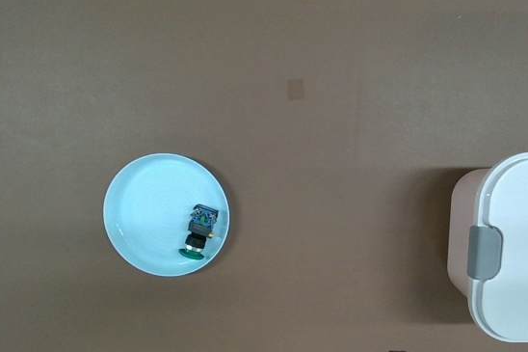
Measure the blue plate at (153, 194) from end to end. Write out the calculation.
Real size ≈ 18.6 cm
Endpoints: (103, 215), (228, 215)
Size in the image = 228 - 103 = 125 px
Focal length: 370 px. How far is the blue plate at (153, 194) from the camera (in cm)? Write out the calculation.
Depth = focal length × real size / size in the image = 370 × 18.6 / 125 = 55.1 cm
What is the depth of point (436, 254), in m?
0.601
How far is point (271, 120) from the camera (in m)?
0.558
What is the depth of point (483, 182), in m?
0.440
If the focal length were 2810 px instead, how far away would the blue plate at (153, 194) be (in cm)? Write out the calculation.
Depth = focal length × real size / size in the image = 2810 × 18.6 / 125 = 418.1 cm
